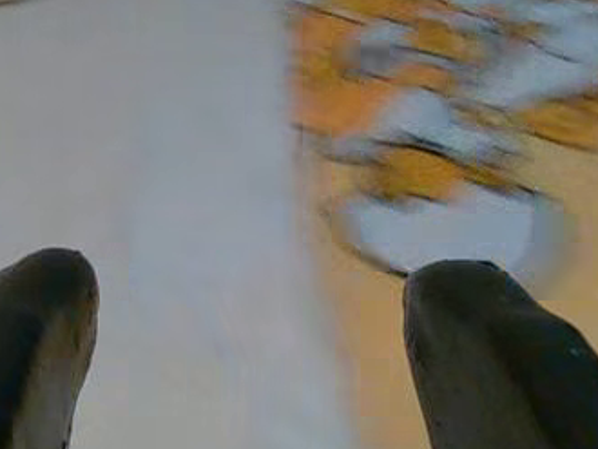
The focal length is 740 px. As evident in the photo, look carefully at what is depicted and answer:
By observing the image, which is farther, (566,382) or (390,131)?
(390,131)

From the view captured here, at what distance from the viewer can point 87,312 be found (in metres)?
0.101

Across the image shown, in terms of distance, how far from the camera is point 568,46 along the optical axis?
28.22 inches

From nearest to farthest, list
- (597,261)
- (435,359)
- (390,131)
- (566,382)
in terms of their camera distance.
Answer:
1. (566,382)
2. (435,359)
3. (597,261)
4. (390,131)

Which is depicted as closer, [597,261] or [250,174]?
[597,261]

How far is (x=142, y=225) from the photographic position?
0.524 metres

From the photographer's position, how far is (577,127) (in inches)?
22.57

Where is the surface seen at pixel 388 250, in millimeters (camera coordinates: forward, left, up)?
(459, -52, -16)

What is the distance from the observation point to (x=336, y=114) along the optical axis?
2.021 feet

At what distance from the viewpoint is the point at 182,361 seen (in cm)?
40.8

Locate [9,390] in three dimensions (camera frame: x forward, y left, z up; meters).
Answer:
(0.064, 0.026, -0.015)

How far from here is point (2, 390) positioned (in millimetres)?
63

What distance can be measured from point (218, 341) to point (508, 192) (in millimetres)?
210

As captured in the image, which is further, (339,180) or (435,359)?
(339,180)

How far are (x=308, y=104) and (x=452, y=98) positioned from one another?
0.392 ft

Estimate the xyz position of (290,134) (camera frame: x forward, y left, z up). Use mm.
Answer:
(625, 8, 75)

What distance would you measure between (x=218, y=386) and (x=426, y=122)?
280mm

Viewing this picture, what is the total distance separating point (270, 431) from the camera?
37.1cm

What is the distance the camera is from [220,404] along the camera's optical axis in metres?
0.384

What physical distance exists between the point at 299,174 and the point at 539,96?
210 millimetres

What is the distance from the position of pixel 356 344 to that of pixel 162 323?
114 mm

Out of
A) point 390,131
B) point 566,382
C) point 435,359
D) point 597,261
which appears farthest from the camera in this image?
point 390,131

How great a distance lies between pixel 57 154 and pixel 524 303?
59.7 centimetres
